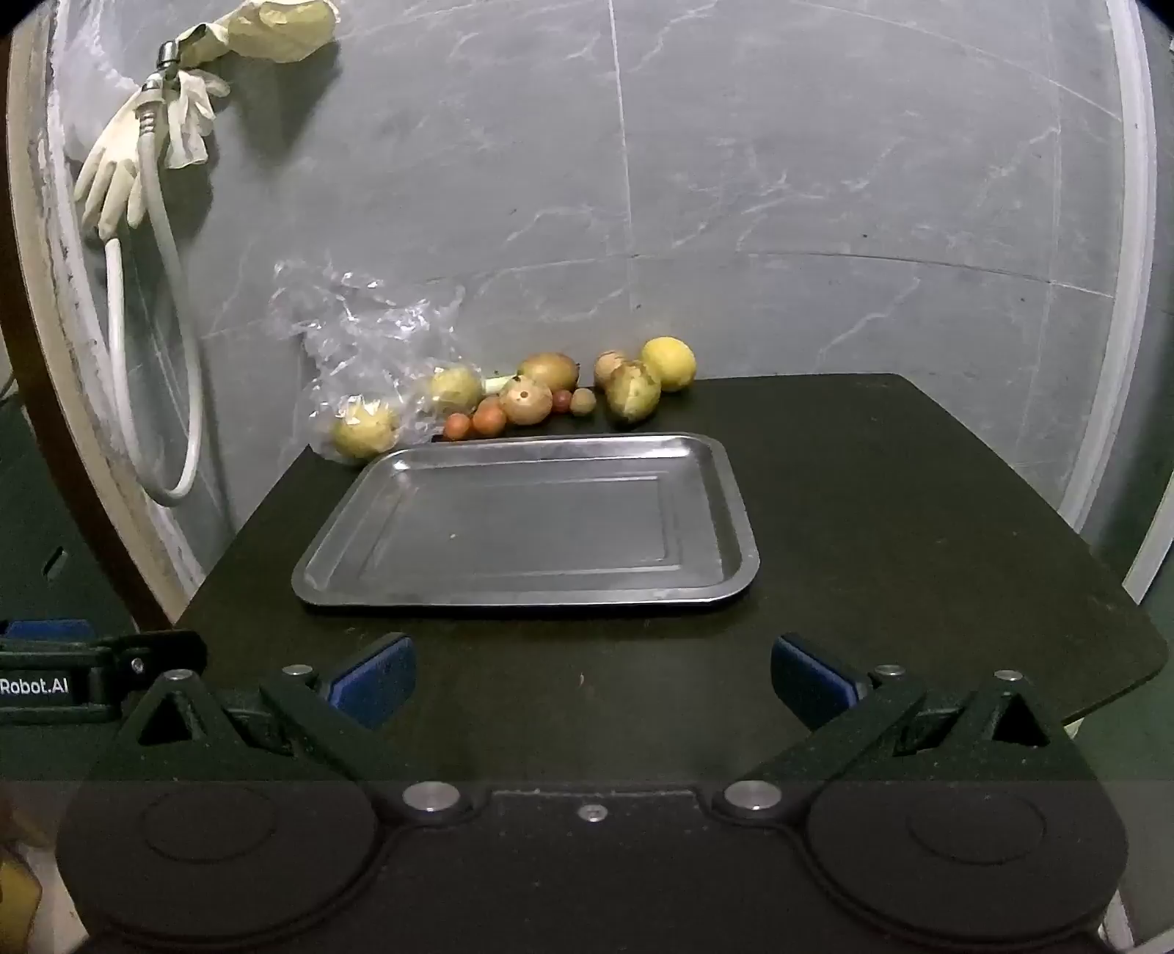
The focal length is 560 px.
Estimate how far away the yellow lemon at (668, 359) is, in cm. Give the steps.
Physical size ≈ 6.4 cm
Endpoints: (653, 338), (688, 386)
Apparent size = sqrt((688 - 653)^2 + (386 - 338)^2) = 59 px
Distance = focal length * physical size / apparent size = 560 * 6.4 / 59 = 60.7 cm
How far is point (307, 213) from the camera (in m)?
0.48
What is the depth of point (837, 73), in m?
0.45
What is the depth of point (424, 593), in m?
0.33
